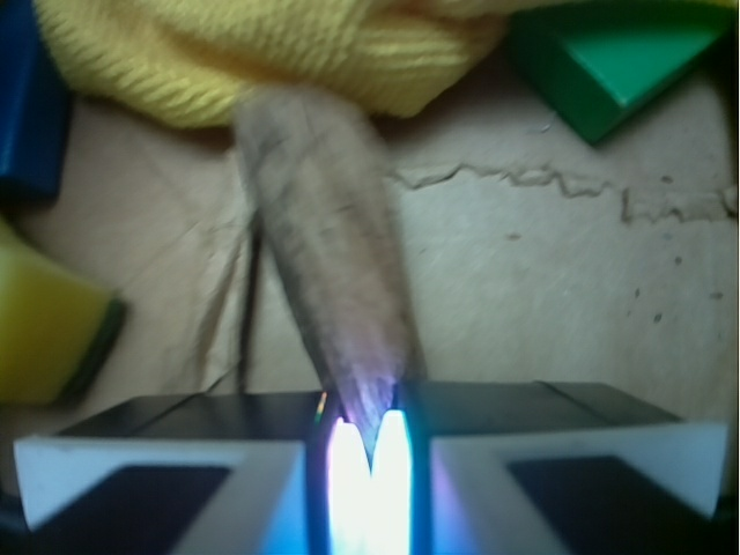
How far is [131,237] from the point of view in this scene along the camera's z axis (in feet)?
0.28

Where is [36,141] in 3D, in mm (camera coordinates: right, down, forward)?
(-73, -33, 81)

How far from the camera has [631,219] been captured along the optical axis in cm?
7.4

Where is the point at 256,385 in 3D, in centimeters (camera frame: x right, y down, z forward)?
(-1.9, 2.1, 7.7)

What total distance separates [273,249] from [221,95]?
1.18 inches

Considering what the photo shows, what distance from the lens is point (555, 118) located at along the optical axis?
0.08 meters

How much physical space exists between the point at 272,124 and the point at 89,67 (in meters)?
0.04

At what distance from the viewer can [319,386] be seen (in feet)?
0.25

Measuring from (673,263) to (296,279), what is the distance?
75 mm

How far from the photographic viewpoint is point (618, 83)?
0.06m

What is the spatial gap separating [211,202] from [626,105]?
8.2 centimetres

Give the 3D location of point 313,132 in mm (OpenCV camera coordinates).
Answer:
(-7, -29, 72)

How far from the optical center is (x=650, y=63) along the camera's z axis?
0.06 metres

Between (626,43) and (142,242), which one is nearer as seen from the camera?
(626,43)

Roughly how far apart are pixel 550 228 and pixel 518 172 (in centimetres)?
1.3

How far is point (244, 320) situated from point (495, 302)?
51 mm

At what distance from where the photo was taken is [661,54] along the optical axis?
61mm

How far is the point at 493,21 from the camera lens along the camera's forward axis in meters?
0.06

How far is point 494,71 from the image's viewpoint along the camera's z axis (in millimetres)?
82
